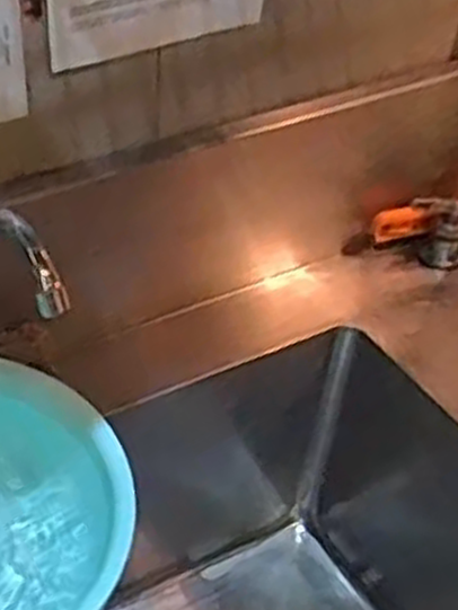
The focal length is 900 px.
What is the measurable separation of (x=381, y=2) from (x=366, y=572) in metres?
0.69

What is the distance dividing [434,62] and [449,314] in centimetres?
27.7

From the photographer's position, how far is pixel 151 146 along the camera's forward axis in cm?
88.0

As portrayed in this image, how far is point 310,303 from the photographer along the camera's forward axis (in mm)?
1024

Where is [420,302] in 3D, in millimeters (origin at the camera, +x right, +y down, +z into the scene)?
(211, -1, 1044)

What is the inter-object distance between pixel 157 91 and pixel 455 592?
0.69 metres

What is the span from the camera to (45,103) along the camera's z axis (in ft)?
2.54

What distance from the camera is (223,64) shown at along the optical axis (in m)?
0.86

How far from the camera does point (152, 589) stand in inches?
44.63

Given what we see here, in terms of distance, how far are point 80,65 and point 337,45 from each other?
0.962ft

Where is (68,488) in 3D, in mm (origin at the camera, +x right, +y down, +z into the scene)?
(-132, 152, 730)

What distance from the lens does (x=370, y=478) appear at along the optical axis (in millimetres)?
1143

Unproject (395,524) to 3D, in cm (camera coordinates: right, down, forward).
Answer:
(20.5, 27.4, 113.8)

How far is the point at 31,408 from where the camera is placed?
75.6cm

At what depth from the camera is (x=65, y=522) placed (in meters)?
0.72

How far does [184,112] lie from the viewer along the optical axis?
87.0 centimetres

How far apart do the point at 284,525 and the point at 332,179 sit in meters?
0.50

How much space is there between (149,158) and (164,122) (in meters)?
0.05
